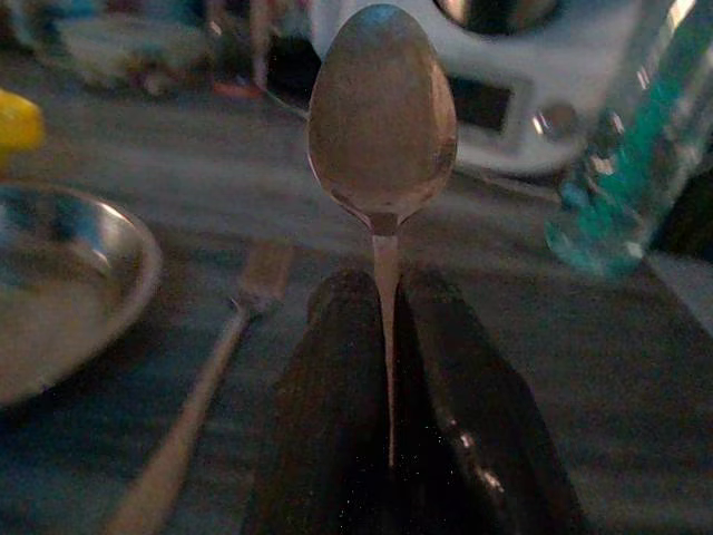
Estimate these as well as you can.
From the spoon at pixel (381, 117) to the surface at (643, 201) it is 22 cm.
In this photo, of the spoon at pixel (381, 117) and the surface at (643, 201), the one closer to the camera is the spoon at pixel (381, 117).
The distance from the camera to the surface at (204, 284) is 21 cm.
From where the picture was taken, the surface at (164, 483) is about 13 cm away.
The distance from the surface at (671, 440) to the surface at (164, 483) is 19 cm.
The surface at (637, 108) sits 24 cm from the camera.
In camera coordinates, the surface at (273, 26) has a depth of 53 cm.
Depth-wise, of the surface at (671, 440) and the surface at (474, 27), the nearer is the surface at (671, 440).
